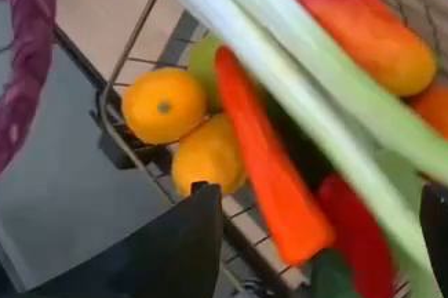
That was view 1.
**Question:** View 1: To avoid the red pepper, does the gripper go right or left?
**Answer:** left

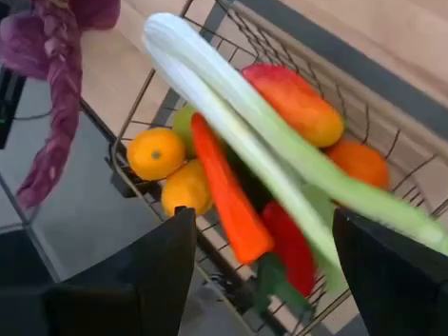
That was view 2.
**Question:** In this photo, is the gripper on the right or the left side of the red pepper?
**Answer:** left

